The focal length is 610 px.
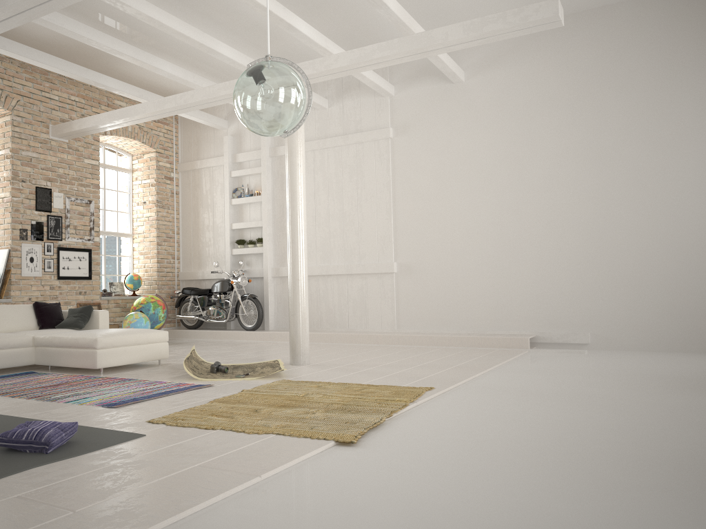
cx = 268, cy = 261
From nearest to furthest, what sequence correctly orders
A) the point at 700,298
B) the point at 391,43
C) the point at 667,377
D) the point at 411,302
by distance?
the point at 667,377 → the point at 391,43 → the point at 700,298 → the point at 411,302

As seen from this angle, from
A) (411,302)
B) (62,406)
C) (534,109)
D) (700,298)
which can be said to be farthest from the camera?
(411,302)

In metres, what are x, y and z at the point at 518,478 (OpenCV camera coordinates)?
(1.16, 1.01, 2.85)

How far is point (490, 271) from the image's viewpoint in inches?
366

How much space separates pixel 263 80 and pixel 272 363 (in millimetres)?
3983

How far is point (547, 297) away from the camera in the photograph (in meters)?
8.87

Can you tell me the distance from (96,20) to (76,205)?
123 inches

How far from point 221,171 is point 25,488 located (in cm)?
979

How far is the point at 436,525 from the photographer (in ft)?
7.52

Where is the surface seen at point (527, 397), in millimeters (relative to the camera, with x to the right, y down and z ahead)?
(2079, 1094, 4925)

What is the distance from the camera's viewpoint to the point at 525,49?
913cm

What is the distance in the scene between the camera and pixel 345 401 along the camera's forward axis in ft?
15.6

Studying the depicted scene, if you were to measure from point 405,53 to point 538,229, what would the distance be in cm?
371

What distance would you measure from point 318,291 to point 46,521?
8.71m

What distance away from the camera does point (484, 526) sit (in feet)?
7.47

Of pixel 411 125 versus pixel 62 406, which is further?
pixel 411 125

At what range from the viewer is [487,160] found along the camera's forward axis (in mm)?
9383

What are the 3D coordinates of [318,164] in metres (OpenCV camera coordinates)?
(0.90, -1.73, 10.95)

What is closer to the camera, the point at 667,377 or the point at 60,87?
the point at 667,377

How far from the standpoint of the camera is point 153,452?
335cm

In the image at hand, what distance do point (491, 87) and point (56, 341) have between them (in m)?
7.23

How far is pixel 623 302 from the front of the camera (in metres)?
8.34

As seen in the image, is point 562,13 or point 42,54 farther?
point 42,54
